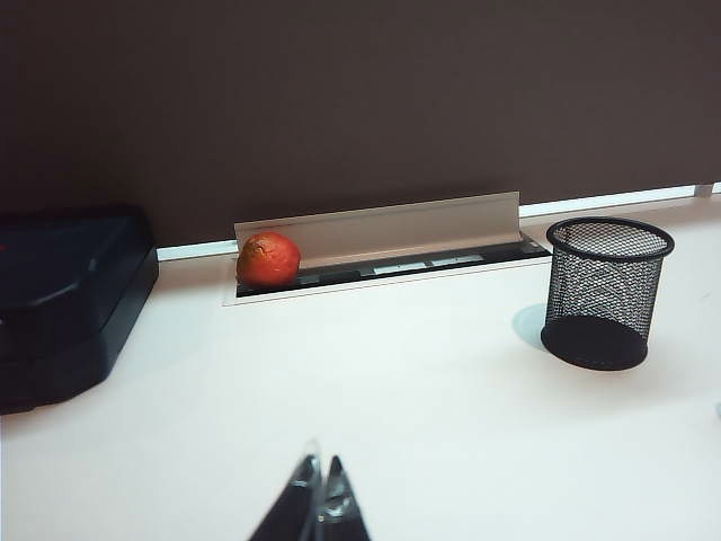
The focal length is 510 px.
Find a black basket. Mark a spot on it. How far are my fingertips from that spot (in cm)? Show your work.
Where the fingertips would meet: at (320, 476), depth ≈ 9.5 cm
Black basket: at (606, 258), depth ≈ 37.3 cm
Forward = object depth - fingertip depth = 37.3 - 9.5 = 27.8 cm
Right of the fingertips ≈ 18.1 cm
Down from the fingertips ≈ -4.7 cm
Total distance = √(forward² + right² + down²) = √(27.8² + 18.1² + (-4.7)²) = 33.5 cm
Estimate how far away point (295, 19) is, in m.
0.567
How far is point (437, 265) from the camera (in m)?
0.607
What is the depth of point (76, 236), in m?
0.476
